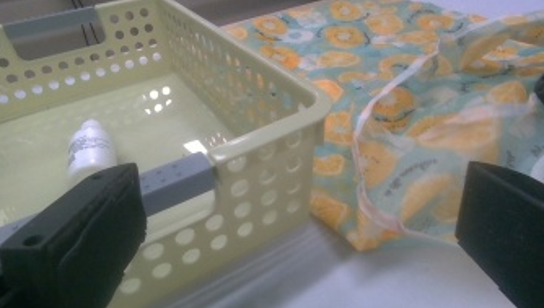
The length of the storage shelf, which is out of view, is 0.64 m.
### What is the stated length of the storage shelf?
0.64 m

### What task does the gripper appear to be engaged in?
It appears to be moving items into or out of a plastic container.

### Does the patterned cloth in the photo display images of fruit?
Yes, it does.

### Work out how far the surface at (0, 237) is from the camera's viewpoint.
9.4 centimetres

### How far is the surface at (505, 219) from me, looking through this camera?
7.8 centimetres

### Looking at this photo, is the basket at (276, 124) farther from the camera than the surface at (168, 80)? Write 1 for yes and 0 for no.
0

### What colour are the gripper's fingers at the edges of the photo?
Black

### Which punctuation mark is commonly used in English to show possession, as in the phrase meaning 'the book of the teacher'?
The apostrophe

